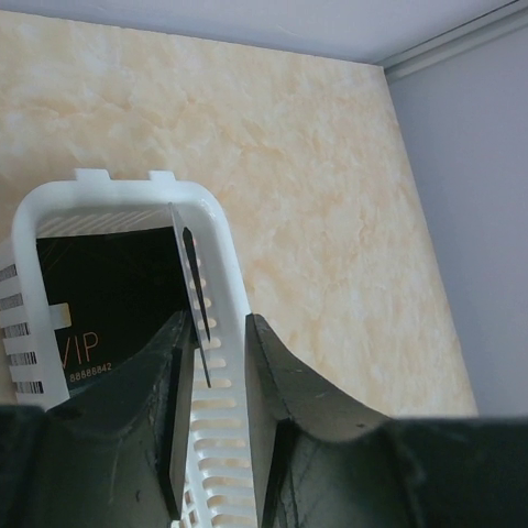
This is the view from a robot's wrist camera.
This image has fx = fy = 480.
Q: Which way to the white basket at 89,206 from the tool tip, left or right?
A) right B) left
A: B
Q: How much more forward travel do the fingers need to be level with the white basket at 89,206?
A) 74 mm B) 40 mm
A: B
